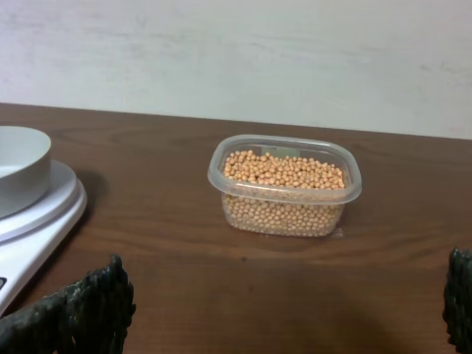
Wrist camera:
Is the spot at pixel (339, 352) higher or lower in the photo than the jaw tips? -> lower
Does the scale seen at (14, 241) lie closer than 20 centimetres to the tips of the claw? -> no
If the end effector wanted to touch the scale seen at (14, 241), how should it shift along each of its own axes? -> left 24.2 centimetres / down 10.2 centimetres / forward 16.1 centimetres
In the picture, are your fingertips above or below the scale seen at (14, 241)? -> below
